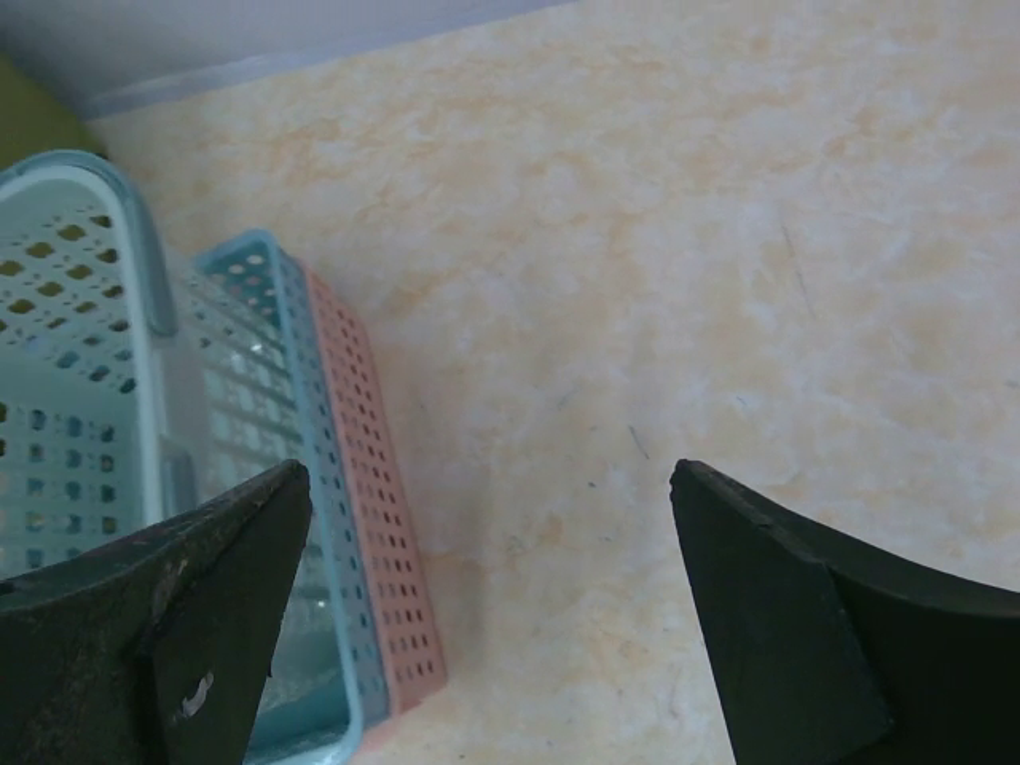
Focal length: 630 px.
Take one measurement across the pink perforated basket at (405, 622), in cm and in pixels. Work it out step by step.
True size ≈ 26.3 cm
Edges: (342, 303), (420, 702)
Apparent size = √((420 − 342)² + (702 − 303)²) = 407 px
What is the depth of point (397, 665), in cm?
32.2
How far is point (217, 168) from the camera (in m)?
0.583
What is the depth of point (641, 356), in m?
0.403
